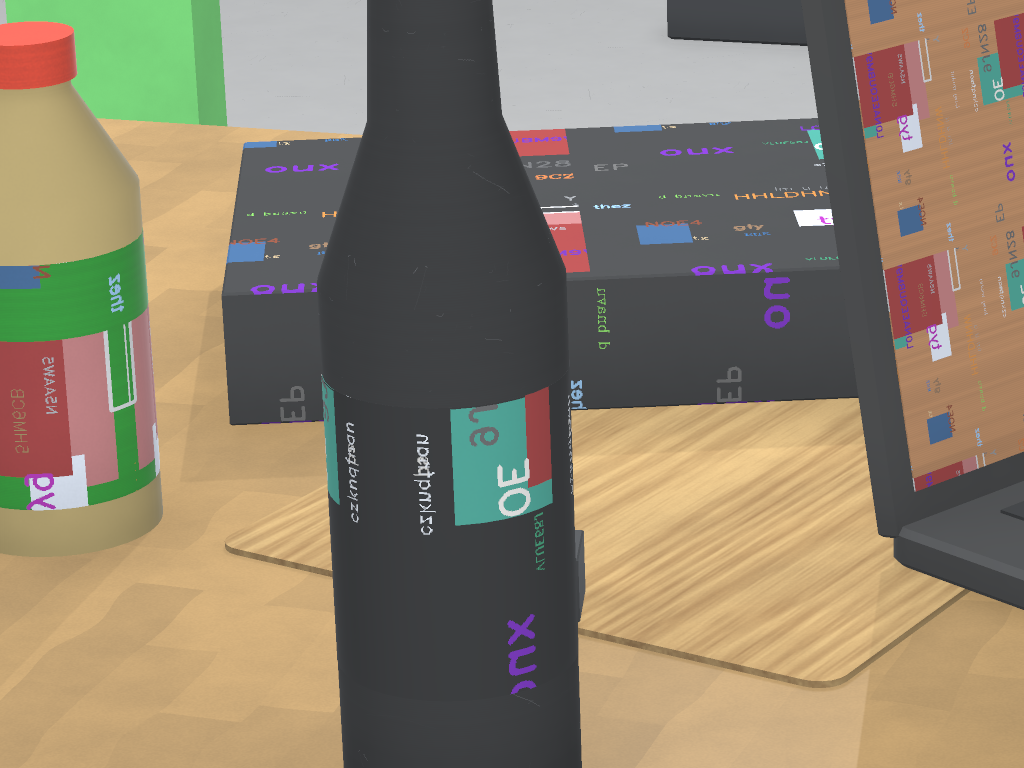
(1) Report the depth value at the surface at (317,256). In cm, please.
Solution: Somewhere near 118.6 centimeters.
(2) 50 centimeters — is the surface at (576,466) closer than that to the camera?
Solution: no
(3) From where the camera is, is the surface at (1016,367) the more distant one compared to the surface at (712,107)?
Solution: no
